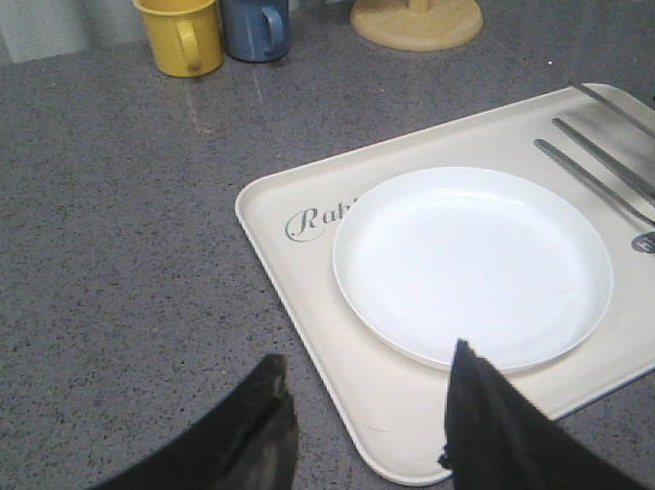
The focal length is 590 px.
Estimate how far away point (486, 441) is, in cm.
9.7
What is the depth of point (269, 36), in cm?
57.7
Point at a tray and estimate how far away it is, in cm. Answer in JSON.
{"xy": [388, 396], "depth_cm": 33.9}
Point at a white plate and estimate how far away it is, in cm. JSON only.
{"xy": [476, 255], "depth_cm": 41.5}
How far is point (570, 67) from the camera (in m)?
0.603
